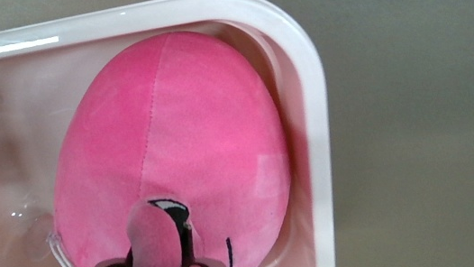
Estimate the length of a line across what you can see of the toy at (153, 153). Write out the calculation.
Physical size ≈ 13.4 cm
Endpoints: (61, 155), (286, 152)
Size in pixels = sqrt((286 - 61)^2 + (155 - 152)^2) = 225 px
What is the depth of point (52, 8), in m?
0.304
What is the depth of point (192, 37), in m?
0.215
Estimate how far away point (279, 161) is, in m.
0.201
